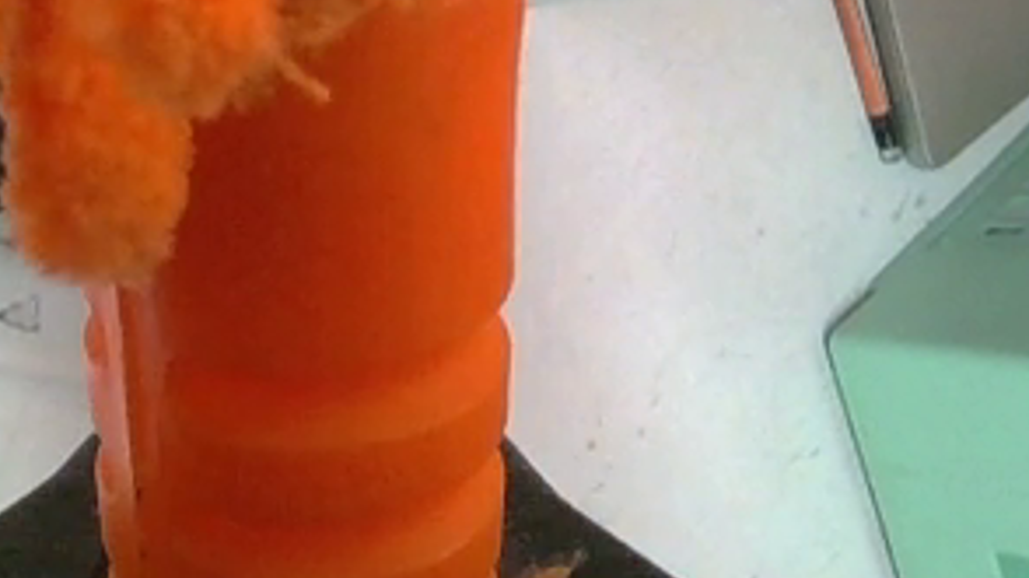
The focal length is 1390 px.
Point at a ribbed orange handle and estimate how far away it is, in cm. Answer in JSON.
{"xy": [306, 387], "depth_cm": 7.5}
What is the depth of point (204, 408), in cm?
7.6
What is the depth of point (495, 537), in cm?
8.5
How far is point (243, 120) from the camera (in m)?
0.07
